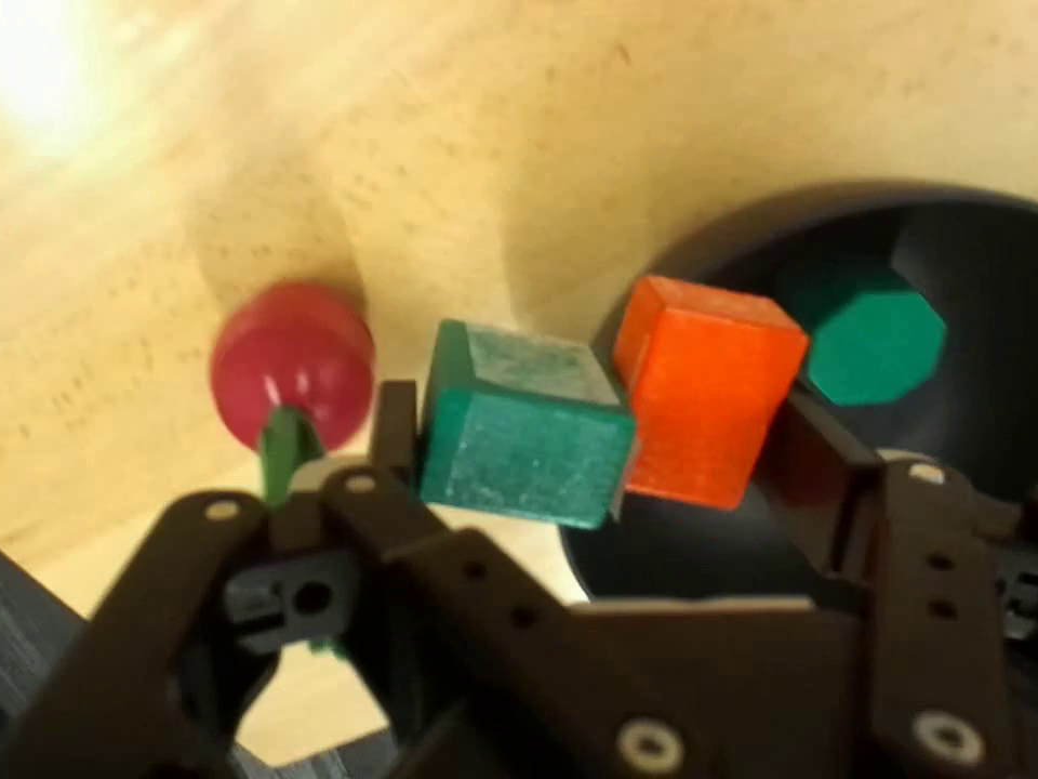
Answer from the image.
Operator: Should a rope on the radish at (x=297, y=358) be pulled leftwards to centre it in the frame?
Robot: no
Operator: Would the held red block at (x=706, y=396) appear on the right or left if this photo were shown mirrored?
Robot: left
Operator: Seen from the reverse side of a transparent slide of this photo, which side of the held red block at (x=706, y=396) is the held green block at (x=529, y=448) on: right or left?
Robot: right
Operator: If the robot exchanged the positions of the held green block at (x=529, y=448) and the radish at (x=297, y=358), would the held green block at (x=529, y=448) appear on the right or left of the radish at (x=297, y=358)?
Robot: left
